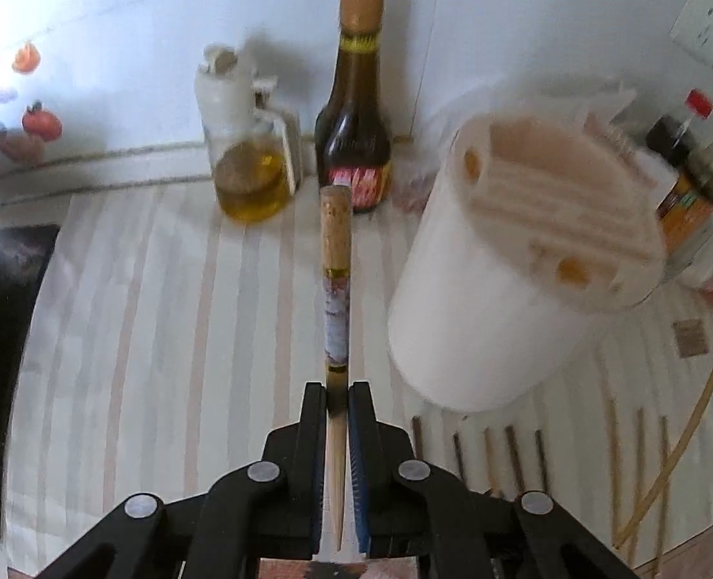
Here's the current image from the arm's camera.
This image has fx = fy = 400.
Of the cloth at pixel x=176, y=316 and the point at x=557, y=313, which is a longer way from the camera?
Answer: the cloth at pixel x=176, y=316
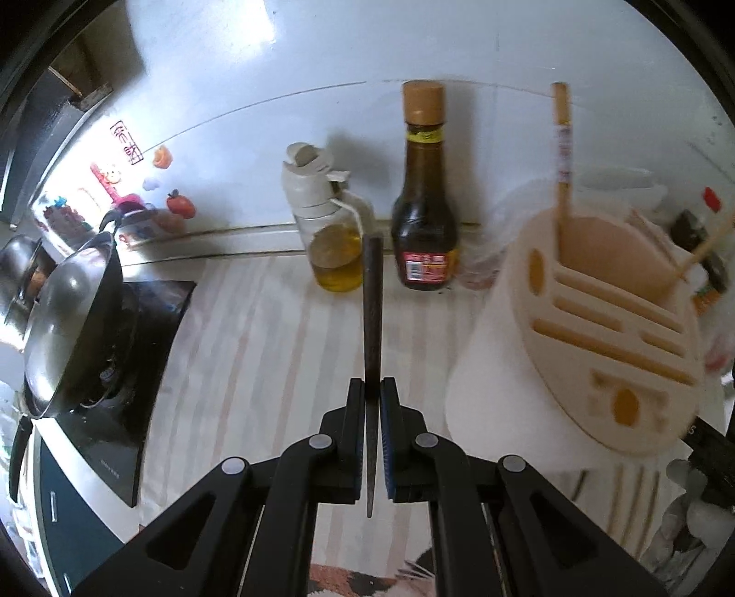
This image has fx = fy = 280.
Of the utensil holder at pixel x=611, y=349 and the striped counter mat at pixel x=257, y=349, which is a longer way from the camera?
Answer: the striped counter mat
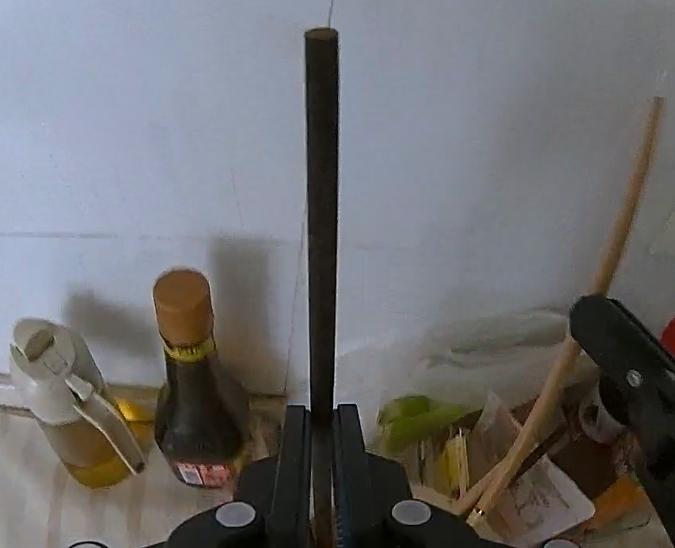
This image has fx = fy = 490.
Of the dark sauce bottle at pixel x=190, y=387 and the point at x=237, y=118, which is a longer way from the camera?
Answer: the dark sauce bottle at pixel x=190, y=387
